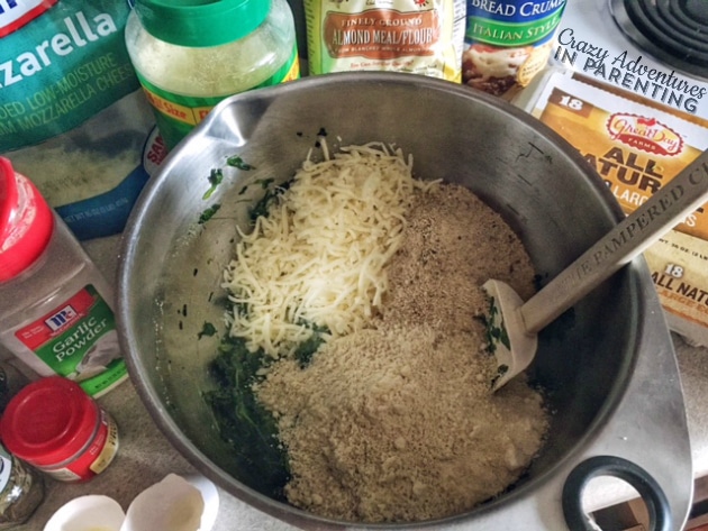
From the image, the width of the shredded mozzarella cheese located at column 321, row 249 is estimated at 8 centimeters.
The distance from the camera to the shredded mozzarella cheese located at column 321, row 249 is 54 centimeters.
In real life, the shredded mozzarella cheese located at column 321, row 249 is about 13 centimeters long.
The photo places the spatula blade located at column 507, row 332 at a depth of 50 centimeters.
